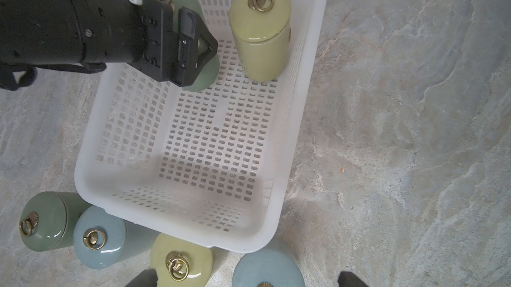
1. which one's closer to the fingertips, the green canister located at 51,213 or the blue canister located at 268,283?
The blue canister
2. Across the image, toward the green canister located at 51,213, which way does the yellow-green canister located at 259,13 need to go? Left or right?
Left
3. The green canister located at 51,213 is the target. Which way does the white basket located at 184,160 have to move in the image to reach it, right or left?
Left
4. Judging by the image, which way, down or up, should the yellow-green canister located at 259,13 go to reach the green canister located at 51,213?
Down
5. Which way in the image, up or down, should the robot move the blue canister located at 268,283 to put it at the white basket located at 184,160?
Up
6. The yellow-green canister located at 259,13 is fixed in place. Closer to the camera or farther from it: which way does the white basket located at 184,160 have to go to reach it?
Closer
